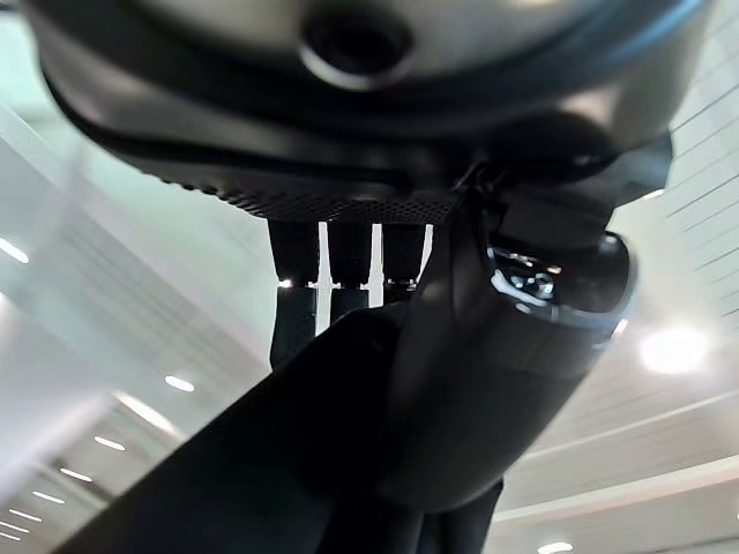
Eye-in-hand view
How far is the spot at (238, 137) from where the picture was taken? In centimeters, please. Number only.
5.7
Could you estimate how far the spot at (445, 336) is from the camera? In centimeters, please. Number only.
6.2
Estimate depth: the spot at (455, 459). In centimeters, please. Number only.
7.0
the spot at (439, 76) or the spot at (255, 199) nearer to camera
spot at (439, 76)
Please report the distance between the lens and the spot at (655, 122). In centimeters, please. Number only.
5.3
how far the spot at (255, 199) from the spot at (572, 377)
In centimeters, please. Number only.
7.7
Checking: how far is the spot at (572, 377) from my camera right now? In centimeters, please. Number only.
6.1
